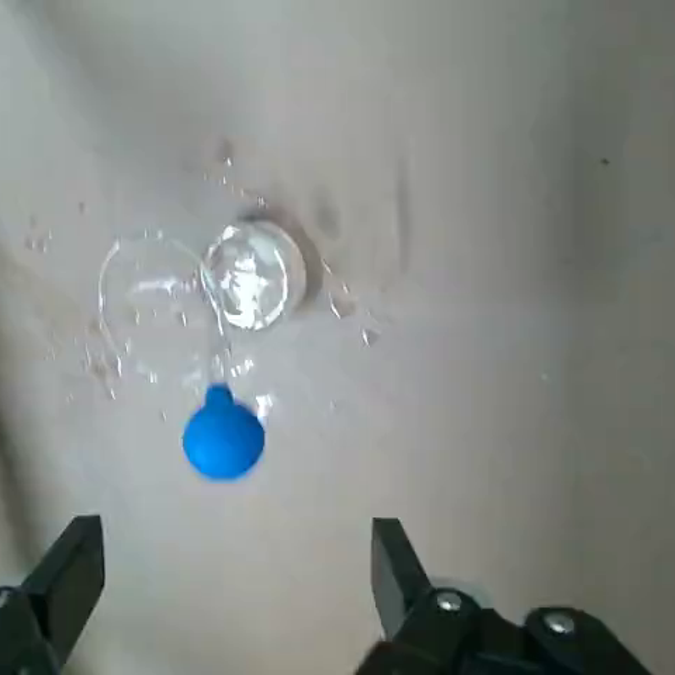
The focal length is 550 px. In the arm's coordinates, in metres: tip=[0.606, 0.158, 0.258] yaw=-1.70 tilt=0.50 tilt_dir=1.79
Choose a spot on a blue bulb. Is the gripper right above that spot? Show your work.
Blue bulb: pixel (222, 435)
Spot straight below the gripper: (430, 325)
Error right in the image ≈ -0.050 m
Error up in the image ≈ -0.012 m
Image right, in the arm's axes = (cos(yaw), sin(yaw)) = (cos(-1.70), sin(-1.70)) = (-0.129, -0.992)
Image up, in the arm's axes = (-sin(yaw), cos(yaw)) = (0.992, -0.129)
Move = error right × image right + error up × image up = -0.050 × (-0.129, -0.992) + (-0.012) × (0.992, -0.129) = (-0.005, 0.051) m
New position = tip + move = (0.606, 0.158) + (-0.005, 0.051) = (0.601, 0.209) m
Distance to move = √((-0.005)² + 0.051²) = 0.051 m
Lined up (within 0.02 m)? 0.051 ≥ 0.02, so no
